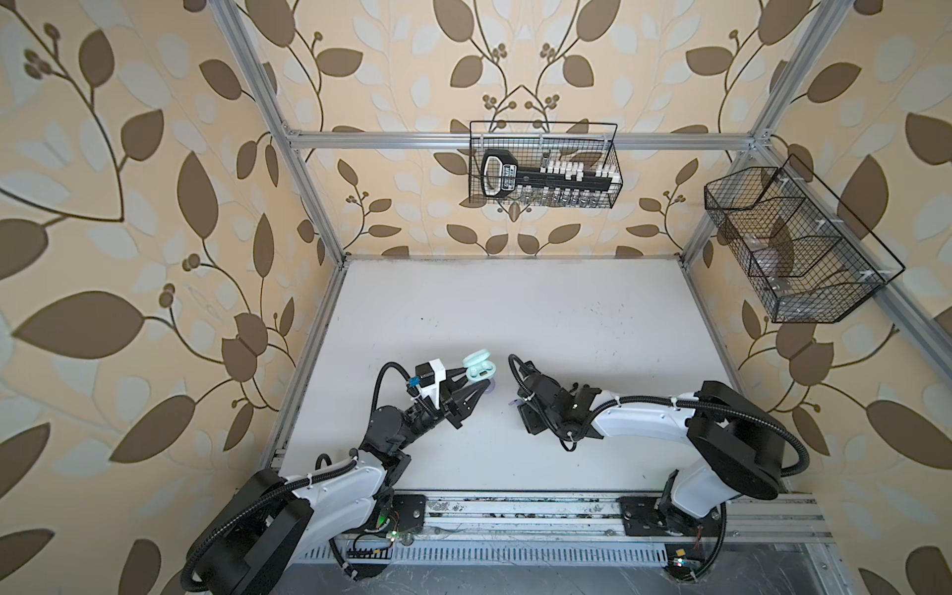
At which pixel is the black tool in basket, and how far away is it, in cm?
(502, 174), 84.8 cm
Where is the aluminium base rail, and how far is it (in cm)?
(525, 529), 74.2 cm
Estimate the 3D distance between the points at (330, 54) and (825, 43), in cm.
104.6
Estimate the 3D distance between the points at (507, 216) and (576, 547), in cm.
86.0
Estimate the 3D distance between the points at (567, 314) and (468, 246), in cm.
40.5
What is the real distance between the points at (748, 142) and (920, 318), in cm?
55.7
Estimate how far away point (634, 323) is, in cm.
105.9
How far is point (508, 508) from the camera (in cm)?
76.0
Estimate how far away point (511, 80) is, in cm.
83.5
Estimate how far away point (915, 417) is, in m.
0.587
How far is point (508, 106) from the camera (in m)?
0.886
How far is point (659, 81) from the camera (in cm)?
83.7
